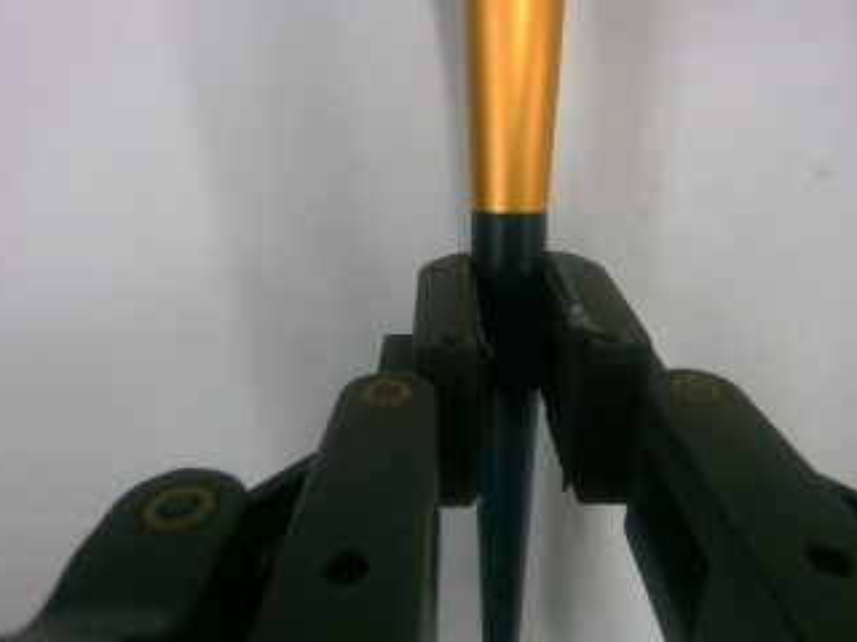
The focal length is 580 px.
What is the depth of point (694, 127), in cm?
11.6
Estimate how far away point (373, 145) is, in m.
0.125
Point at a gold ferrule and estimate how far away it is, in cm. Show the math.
Location: (502, 100)
Opposite edges: (470, 107), (555, 107)
Size in pixels = 555 − 470 = 85 px
Real size ≈ 1.2 cm
Distance from the camera = focal length × real size ÷ size in pixels = 580 × 1.2 ÷ 85 = 8.2 cm
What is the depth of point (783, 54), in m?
0.112
